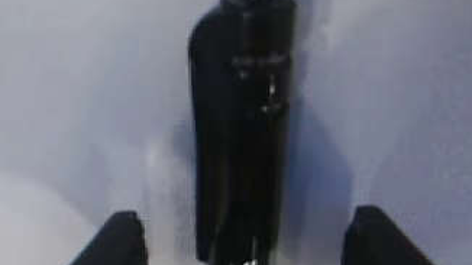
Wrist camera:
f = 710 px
> What's the image-vertical offset of the pen at (241, 42) from the gripper's line in the wrist camera? Answer in a sentence.
Move 35 millimetres up.
> From where this photo was taken, how far away is the pen at (241, 42)? Answer in a sentence.
That's 104 millimetres.
